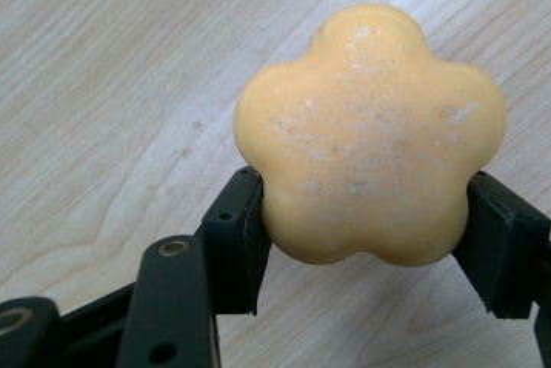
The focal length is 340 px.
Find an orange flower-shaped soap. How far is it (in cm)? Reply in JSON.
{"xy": [371, 120], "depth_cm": 6.3}
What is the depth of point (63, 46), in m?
0.132
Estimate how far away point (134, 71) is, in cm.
13.2
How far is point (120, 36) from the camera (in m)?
0.130
